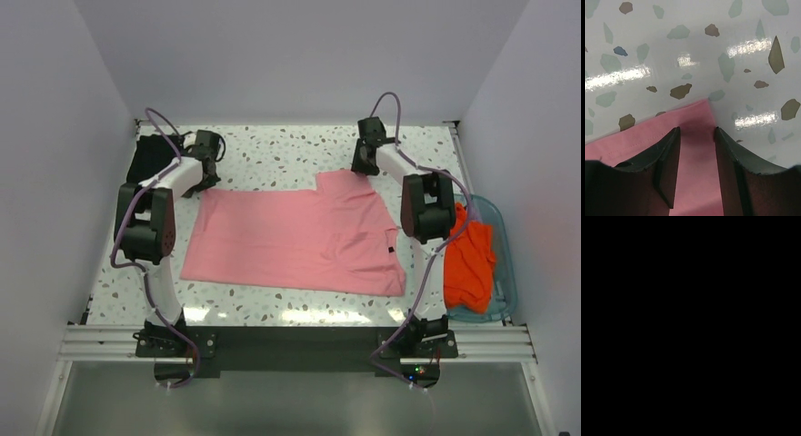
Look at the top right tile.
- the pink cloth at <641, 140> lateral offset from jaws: left: 2.0 inches
